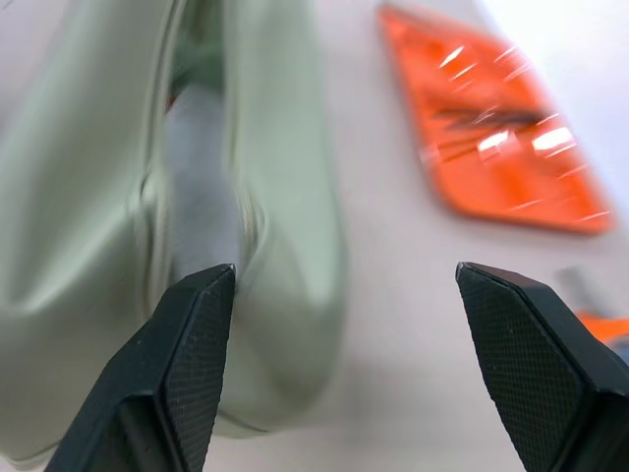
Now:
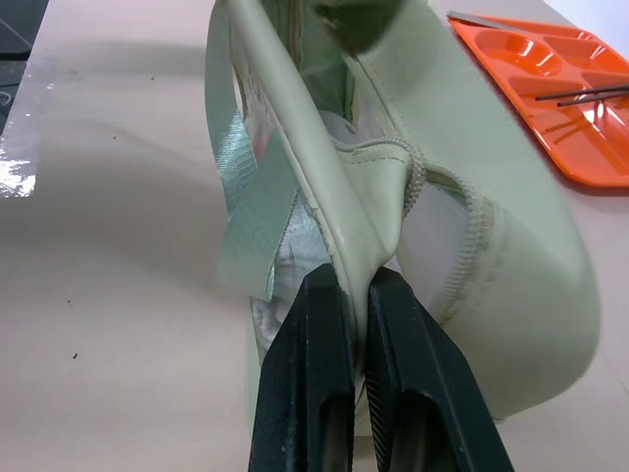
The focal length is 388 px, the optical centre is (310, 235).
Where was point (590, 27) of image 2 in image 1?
[519, 44]
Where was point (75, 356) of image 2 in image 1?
out of view
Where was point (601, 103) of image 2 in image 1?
[508, 124]
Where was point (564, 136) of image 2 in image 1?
[458, 154]
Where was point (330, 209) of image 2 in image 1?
moved
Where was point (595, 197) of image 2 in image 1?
[467, 222]
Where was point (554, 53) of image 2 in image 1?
[477, 64]
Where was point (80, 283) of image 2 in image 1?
out of view
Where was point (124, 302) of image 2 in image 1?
out of view
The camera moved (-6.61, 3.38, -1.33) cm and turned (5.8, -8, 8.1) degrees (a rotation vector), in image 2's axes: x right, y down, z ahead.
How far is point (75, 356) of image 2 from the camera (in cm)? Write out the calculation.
In image 1: out of view, so can't triangulate
Depth by eye ≈ 20.3 cm
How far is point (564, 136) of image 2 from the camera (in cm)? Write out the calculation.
In image 1: (458, 154)
Lens distortion: small
Without the rotation = (458, 154) rotated by (-5.8, 8, -8.1) degrees = (509, 166)
Shift in x = 509 - 564 = -55 px
Pixels from centre = 509 - 310 = 199 px
Depth = (focal length · move right - pixels from centre · move ahead) / shift = (388 · (-6.61) - 199 · (-1.33)) / (-55) = (-2564.68 - (-264.67)) / (-55) = -2300.01 / (-55) = 41.8 cm
